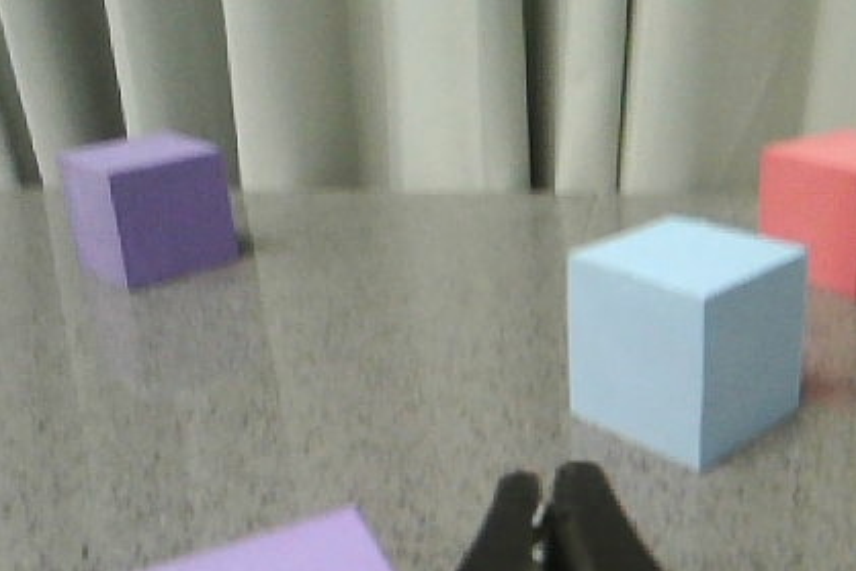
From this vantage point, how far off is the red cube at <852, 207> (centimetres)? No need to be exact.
45 centimetres
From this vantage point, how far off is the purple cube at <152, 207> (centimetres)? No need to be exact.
50 centimetres
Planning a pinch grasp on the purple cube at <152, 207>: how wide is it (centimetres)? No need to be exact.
8 centimetres
